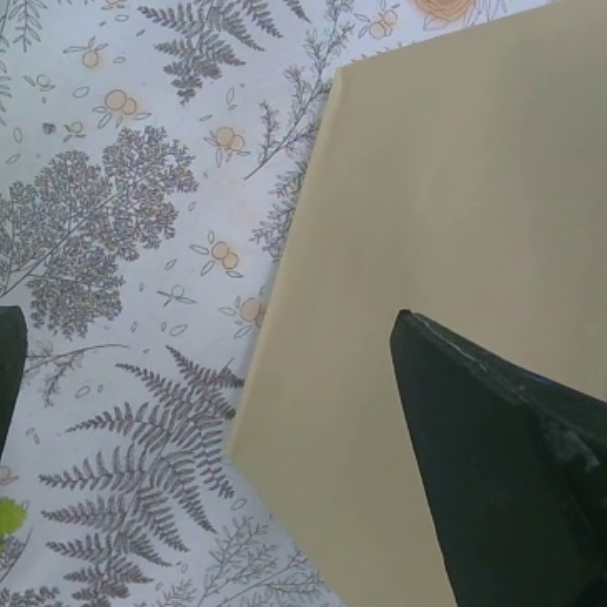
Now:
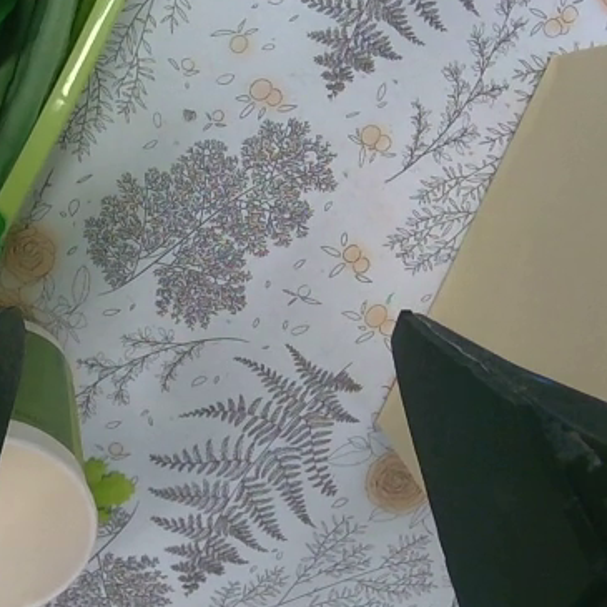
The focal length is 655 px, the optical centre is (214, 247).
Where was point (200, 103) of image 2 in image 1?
[58, 117]
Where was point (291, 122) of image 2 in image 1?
[148, 129]
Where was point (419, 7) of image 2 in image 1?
[256, 17]
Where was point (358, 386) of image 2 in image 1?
[241, 381]
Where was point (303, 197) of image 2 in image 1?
[167, 199]
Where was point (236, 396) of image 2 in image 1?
[122, 404]
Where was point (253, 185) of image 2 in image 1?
[117, 191]
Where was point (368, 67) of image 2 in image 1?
[215, 73]
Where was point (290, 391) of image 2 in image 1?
[175, 393]
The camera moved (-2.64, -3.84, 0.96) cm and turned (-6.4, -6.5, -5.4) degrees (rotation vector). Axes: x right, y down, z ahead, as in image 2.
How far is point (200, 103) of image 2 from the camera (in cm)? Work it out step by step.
Match in image 1: (58, 117)
Lens distortion: small
With the camera's turn undone = (58, 117) rotated by (6.4, 6.5, 5.4) degrees = (148, 31)
Disparity in y = 31 - 103 = -72 px
Pixels from centre = 31 - 247 = -216 px
Depth = (focal length × move down - pixels from centre × move ahead) / disparity = (655 × (-3.84) - (-216) × 0.96) / (-72) = (-2515.2 - (-207.36)) / (-72) = -2307.84 / (-72) = 32.1 cm
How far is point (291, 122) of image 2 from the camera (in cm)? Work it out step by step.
Match in image 1: (148, 129)
Lens distortion: small
With the camera's turn undone = (148, 129) rotated by (6.4, 6.5, 5.4) degrees = (237, 50)
Disparity in y = 50 - 122 = -72 px
Pixels from centre = 50 - 247 = -197 px
Depth = (focal length × move down - pixels from centre × move ahead) / disparity = (655 × (-3.84) - (-197) × 0.96) / (-72) = (-2515.2 - (-189.12)) / (-72) = -2326.08 / (-72) = 32.3 cm
